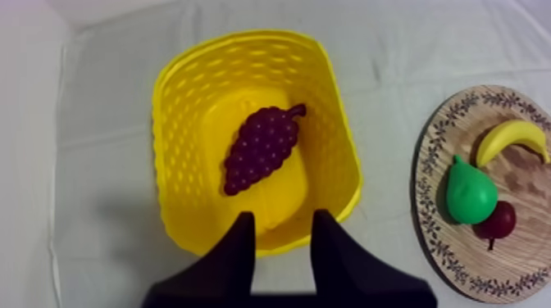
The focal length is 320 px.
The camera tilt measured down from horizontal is 75 degrees.
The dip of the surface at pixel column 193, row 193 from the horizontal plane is 78 degrees.
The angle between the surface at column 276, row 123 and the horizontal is 7 degrees.
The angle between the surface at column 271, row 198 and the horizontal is 1 degree.
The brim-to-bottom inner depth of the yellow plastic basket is 4.4 inches.
